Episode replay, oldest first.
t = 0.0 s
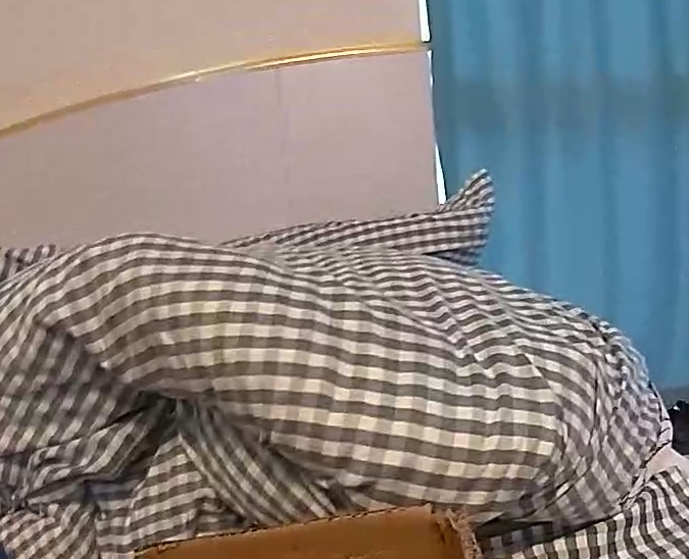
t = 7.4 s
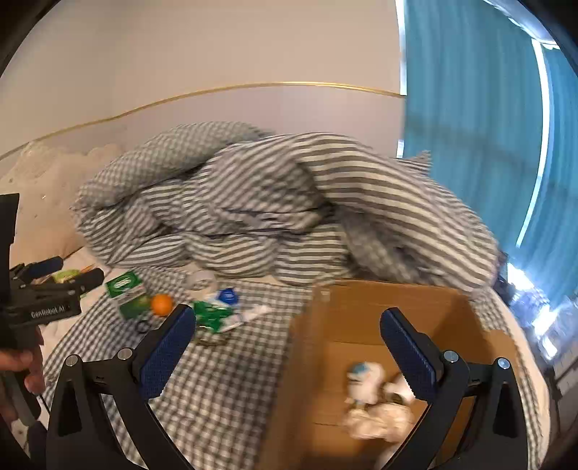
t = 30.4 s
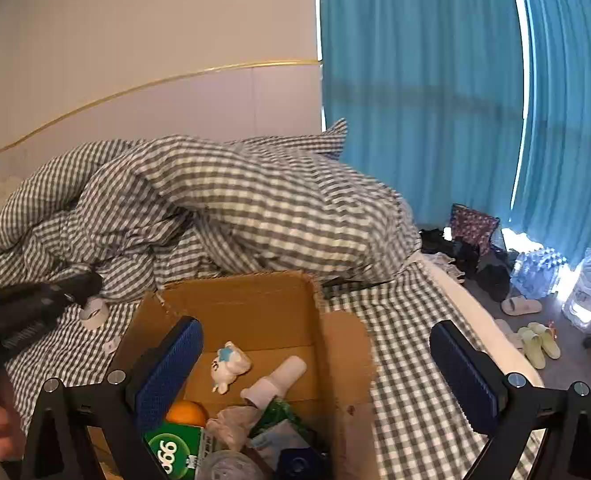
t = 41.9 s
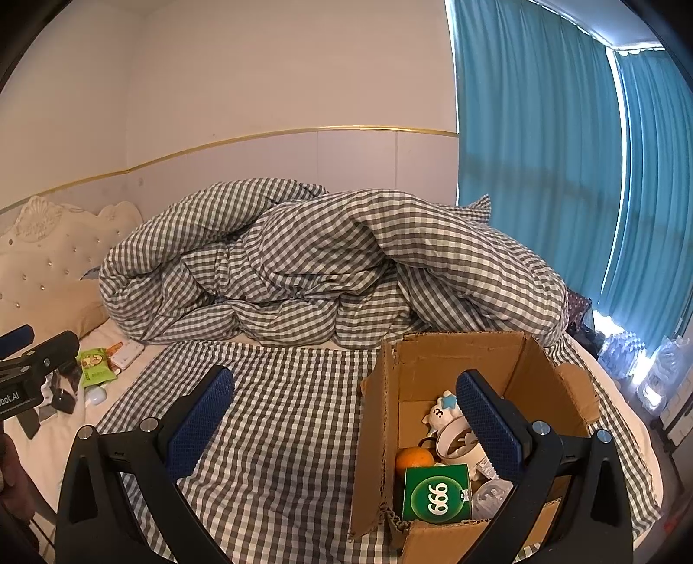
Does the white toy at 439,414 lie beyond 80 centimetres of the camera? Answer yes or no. no
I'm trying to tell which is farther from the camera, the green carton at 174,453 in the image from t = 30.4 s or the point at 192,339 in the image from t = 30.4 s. the green carton at 174,453 in the image from t = 30.4 s
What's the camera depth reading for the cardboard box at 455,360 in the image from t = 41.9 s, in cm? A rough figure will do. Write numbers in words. forty centimetres
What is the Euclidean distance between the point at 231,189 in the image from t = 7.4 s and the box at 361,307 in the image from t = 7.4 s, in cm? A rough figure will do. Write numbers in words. thirty-four centimetres
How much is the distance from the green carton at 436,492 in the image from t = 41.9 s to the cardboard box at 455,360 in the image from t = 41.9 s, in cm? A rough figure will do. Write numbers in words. twenty-three centimetres
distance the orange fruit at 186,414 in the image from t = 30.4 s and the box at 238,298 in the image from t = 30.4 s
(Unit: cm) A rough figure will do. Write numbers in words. eighteen centimetres
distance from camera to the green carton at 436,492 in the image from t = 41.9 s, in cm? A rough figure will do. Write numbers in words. twenty-two centimetres
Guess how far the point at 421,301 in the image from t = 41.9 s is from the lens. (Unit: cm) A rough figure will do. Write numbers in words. fifty centimetres
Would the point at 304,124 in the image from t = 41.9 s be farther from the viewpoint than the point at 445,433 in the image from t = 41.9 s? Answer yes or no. yes
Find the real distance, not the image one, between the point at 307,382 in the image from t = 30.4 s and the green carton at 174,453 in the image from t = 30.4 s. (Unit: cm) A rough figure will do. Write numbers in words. twenty-two centimetres
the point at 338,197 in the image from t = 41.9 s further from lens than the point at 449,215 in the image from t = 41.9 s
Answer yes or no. yes
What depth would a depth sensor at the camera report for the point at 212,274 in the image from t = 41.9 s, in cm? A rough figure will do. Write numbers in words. sixty-two centimetres
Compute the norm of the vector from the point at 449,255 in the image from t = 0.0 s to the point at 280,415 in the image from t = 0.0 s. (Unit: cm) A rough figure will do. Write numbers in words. sixty-four centimetres
